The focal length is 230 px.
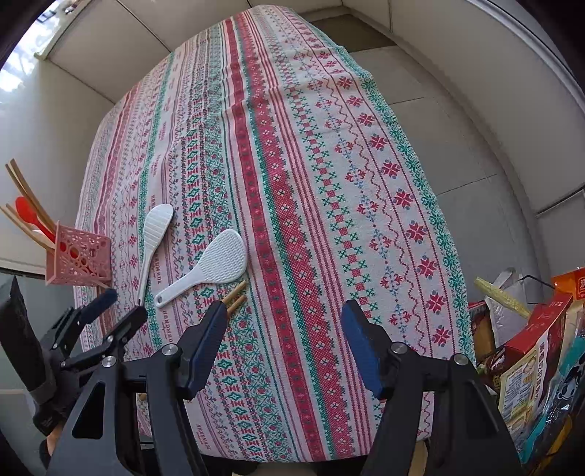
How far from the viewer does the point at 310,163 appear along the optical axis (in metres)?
0.19

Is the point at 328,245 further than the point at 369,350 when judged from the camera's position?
Yes

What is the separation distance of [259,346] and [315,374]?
5.4 cm

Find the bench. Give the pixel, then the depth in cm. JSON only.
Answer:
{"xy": [292, 154], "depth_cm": 19.9}

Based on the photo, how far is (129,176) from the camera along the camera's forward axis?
0.951 feet

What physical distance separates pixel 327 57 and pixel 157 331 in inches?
15.97

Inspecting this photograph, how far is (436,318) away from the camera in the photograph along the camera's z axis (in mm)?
141

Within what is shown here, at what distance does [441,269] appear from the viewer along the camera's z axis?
146 millimetres

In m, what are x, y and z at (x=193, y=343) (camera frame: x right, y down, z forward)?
(-0.037, 0.039, 0.080)

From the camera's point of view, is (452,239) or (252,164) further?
(252,164)

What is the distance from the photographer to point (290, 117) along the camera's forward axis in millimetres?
205

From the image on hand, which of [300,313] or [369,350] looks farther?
[300,313]

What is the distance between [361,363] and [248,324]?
0.419 feet

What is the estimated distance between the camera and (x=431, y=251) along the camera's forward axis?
150 mm

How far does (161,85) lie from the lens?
0.33 m

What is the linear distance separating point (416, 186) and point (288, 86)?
0.568ft

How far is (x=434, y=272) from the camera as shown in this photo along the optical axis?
147mm

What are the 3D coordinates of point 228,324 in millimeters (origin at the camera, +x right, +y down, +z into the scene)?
(-53, 72, 196)
